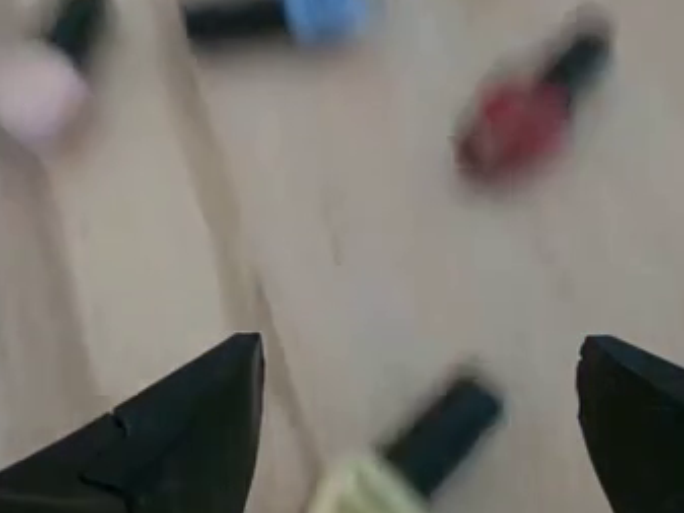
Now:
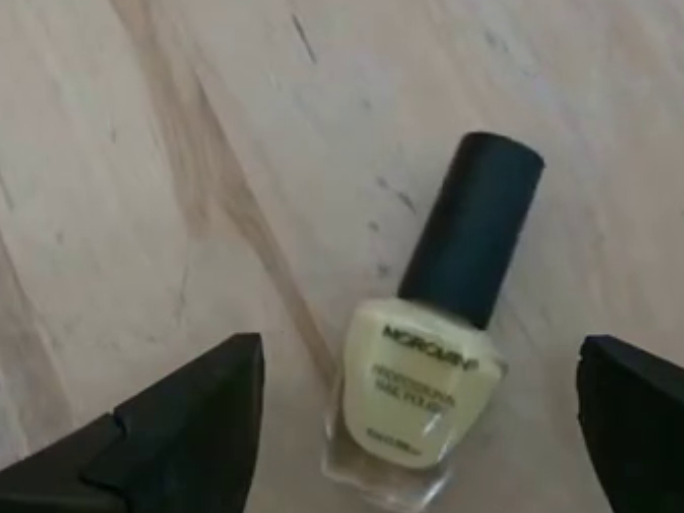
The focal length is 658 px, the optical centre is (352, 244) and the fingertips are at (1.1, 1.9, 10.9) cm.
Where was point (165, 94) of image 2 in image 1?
[231, 285]
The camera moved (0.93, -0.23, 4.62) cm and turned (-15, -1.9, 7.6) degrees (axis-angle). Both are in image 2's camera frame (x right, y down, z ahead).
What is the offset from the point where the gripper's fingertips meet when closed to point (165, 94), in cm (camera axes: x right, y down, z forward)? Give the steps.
Same point in image 1: (231, 285)
Lens distortion: small
With the camera's turn undone = (231, 285) rotated by (15, 1.9, -7.6) degrees = (247, 126)
Shift in x = 247 - 165 = 82 px
Pixels from centre = 247 - 352 = -105 px
Depth = (focal length * move right - pixels from centre * move ahead) / shift = (658 * 0.93 - (-105) * 4.62) / 82 = (611.94 - (-485.1)) / 82 = 1097.04 / 82 = 13.4 cm
Right of the camera = (x - centre x) * depth / focal length = (165 - 352) * 13.4 / 658 = -3.8 cm
Down from the camera = (y - centre y) * depth / focal length = (94 - 244) * 13.4 / 658 = -3.1 cm
Offset = (right, down, depth) - fingertips = (-3.8, -3.1, 13.4) - (1.1, 1.9, 10.9) = (-4.9, -5.0, 2.5) cm
Would the fingertips close on that exact spot? no
